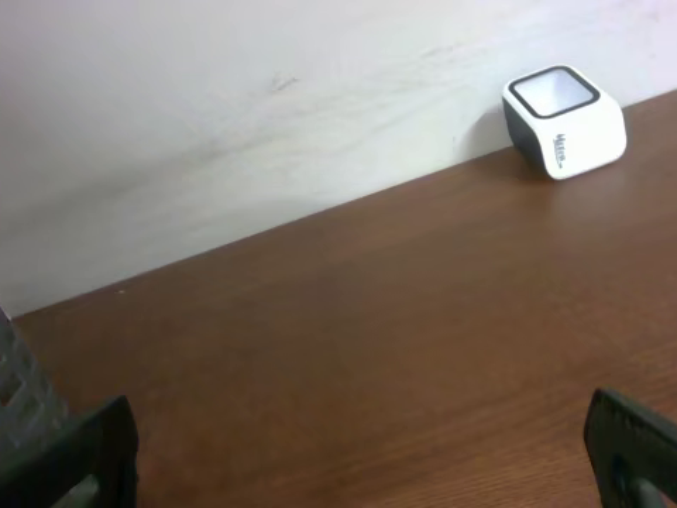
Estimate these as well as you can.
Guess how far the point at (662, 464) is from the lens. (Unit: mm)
69 millimetres
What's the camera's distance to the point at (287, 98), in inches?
22.4 inches
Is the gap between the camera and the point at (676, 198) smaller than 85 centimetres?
yes
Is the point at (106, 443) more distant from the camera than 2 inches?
yes
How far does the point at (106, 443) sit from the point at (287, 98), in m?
0.533 metres
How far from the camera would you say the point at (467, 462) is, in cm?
25.5 centimetres
